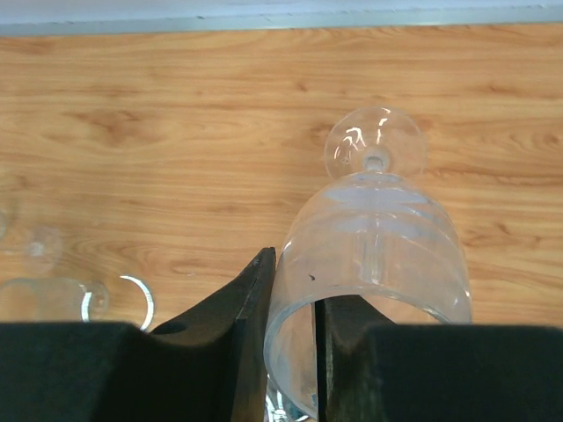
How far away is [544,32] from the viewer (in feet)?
1.46

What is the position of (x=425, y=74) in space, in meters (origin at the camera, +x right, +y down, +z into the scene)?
(0.186, -0.176, 0.472)

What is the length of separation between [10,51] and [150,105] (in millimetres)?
284

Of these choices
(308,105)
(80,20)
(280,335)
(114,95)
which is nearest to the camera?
(280,335)

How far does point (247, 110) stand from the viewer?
1.718ft

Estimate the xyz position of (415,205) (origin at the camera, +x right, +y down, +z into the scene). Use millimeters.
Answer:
(47, -2, 128)

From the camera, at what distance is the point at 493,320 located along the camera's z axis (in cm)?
41.0

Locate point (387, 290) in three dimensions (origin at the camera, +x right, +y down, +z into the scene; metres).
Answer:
(0.027, 0.020, 0.095)

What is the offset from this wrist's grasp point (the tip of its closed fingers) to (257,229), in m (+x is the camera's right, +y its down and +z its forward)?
(-0.035, 0.005, 0.345)

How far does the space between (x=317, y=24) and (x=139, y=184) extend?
33.5 centimetres

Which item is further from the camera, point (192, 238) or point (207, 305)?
point (192, 238)

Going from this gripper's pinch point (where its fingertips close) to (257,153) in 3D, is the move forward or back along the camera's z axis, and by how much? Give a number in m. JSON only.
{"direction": "forward", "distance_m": 0.361}

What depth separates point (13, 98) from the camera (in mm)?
623

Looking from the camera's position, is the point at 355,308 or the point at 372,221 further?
the point at 372,221

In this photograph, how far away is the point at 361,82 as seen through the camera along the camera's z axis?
491 mm

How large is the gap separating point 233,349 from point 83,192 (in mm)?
576

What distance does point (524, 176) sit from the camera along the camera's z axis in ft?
1.40

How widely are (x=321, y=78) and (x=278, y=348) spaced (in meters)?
0.45

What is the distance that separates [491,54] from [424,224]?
44.8 cm

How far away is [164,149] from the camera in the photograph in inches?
21.45

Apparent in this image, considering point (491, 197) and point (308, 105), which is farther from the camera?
point (308, 105)

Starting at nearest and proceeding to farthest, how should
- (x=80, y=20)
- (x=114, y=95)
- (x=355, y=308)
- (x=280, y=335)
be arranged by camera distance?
1. (x=355, y=308)
2. (x=280, y=335)
3. (x=114, y=95)
4. (x=80, y=20)

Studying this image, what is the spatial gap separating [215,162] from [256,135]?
0.07 meters

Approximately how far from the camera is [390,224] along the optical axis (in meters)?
0.12

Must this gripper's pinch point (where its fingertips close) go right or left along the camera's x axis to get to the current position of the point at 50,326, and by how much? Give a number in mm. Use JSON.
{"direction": "left", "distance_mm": 26}

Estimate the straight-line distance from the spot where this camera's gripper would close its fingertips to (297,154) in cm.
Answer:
36.0

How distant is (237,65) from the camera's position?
0.54m
